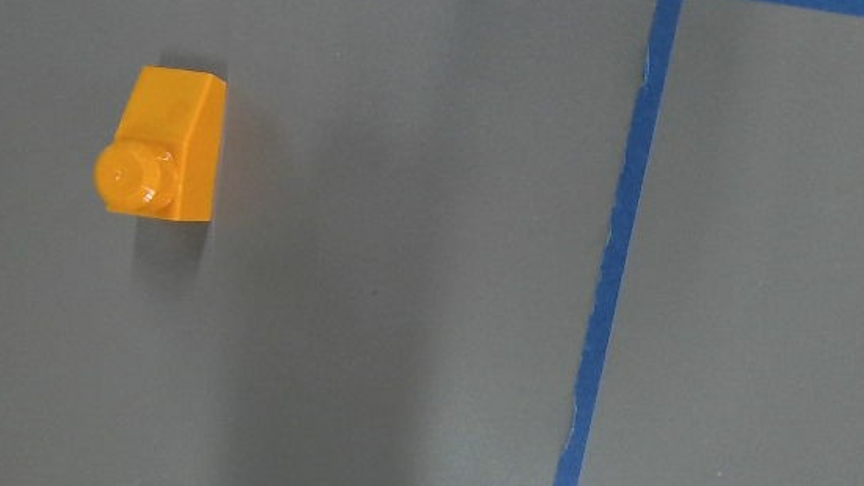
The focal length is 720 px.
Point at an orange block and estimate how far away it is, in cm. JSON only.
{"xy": [157, 166], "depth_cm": 28.0}
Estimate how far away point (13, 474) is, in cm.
34.6
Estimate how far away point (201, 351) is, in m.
0.332
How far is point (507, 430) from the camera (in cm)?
31.8
